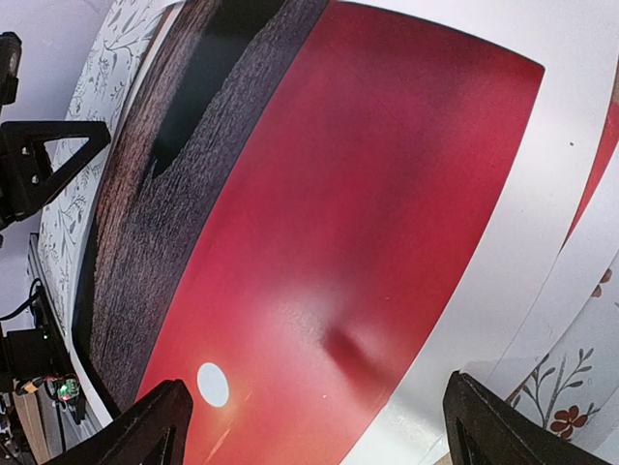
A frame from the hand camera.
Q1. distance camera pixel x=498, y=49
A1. 0.090 m

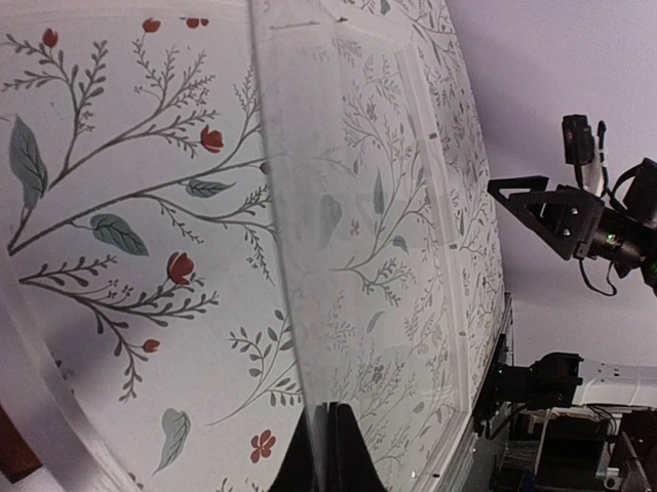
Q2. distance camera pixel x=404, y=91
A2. 0.283 m

